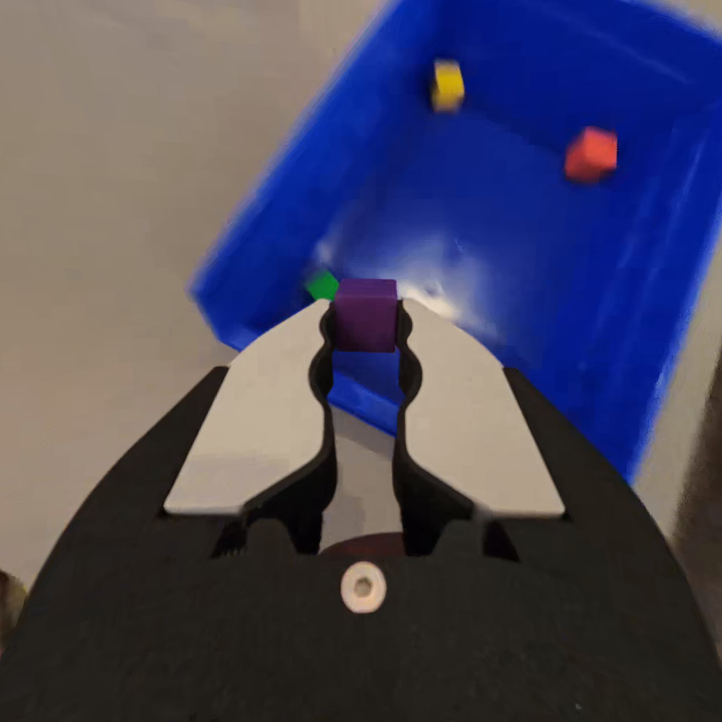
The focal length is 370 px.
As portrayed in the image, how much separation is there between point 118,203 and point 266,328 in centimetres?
14.7

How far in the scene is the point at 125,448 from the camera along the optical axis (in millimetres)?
250

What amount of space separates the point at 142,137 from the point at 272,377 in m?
0.291

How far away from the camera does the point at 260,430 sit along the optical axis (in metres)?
0.078

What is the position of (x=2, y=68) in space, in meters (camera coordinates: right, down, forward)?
(-0.274, -0.225, 0.270)

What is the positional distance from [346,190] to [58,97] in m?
0.234

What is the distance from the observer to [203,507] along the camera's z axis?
65 mm

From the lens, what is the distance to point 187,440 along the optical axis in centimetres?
7.6

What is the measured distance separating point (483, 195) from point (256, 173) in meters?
0.180

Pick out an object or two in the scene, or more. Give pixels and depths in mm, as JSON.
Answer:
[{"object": "blue box", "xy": [644, 295], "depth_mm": 208}, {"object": "red cube", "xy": [591, 154], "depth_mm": 267}, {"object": "purple cube", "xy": [365, 320], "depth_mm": 123}, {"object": "yellow cube", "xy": [447, 84], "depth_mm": 270}, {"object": "green cube", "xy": [321, 284], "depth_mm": 247}]

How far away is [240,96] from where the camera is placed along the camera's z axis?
0.282m

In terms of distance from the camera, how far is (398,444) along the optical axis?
0.076m

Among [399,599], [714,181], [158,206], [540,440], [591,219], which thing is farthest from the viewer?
[591,219]

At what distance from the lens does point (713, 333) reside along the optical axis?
0.288 meters

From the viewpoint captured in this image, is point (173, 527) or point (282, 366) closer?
point (173, 527)

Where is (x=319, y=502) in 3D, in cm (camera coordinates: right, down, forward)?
(-0.8, 2.8, 7.7)

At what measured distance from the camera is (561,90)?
0.859 ft

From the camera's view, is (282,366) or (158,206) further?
(158,206)
